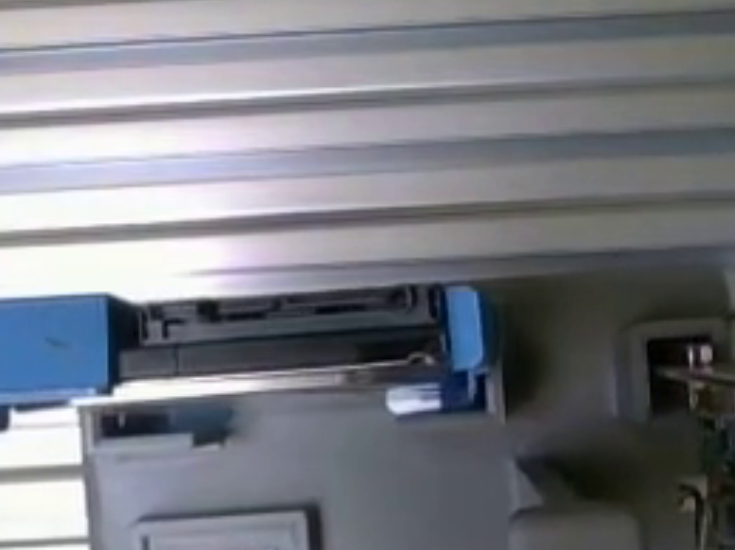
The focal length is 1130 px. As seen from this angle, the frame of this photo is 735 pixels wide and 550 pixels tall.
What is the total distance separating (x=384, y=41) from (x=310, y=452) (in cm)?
13.9

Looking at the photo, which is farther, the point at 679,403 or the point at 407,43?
the point at 407,43

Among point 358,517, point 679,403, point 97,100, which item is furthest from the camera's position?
point 97,100

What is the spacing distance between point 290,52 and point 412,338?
19.1 cm

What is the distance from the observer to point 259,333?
0.23 metres

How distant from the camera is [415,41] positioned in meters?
0.39

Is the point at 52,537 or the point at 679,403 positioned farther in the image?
the point at 52,537

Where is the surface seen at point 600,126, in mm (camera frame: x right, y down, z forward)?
(78, -50, 378)

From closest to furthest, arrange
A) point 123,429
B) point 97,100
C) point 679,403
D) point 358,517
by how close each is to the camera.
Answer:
point 679,403
point 123,429
point 358,517
point 97,100

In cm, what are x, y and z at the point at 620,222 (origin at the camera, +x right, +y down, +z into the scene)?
(8.5, -1.7, 37.4)

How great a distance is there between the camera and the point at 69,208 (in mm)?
390

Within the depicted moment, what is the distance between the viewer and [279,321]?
22.5 cm

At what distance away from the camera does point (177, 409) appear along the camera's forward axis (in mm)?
343

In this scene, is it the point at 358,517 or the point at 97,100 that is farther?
the point at 97,100

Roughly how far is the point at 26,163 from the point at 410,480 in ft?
0.55

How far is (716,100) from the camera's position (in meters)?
0.38

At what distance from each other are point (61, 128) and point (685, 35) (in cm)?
21.2

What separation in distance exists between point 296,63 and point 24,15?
0.305 feet

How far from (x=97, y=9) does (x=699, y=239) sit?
216 mm

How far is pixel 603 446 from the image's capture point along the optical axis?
0.36 metres

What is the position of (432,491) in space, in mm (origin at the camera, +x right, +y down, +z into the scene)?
(22, 71, 364)

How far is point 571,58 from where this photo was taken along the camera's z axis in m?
0.38

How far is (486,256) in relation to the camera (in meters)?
0.38
